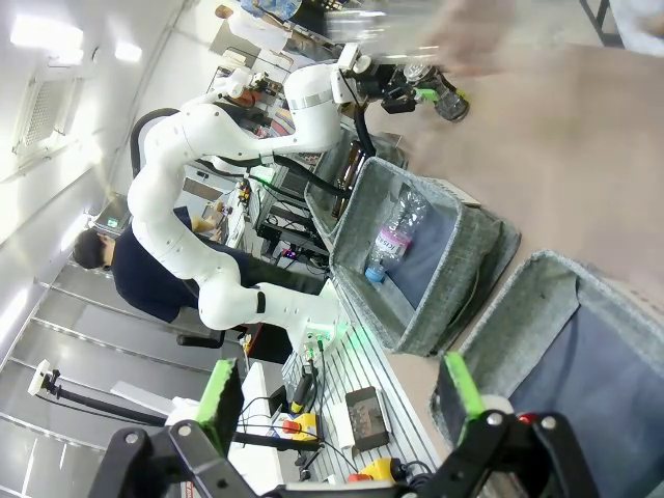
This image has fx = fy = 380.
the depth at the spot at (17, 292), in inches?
122.7

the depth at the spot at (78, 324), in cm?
351.7

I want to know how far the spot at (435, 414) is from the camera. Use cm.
37.9

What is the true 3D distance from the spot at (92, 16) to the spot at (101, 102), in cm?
122.5

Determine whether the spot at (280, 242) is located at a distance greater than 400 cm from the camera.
no

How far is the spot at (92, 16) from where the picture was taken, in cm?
272.8

